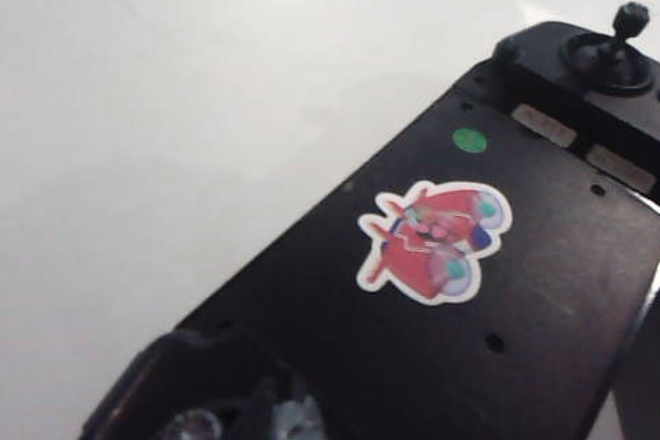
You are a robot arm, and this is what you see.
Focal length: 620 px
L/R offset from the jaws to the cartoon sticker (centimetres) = 3.3 to the right
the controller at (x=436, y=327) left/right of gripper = right
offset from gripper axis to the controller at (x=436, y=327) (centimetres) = 3.1 to the right, 2.5 down
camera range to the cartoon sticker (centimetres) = 16.1
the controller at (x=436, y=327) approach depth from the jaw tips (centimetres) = 4.2
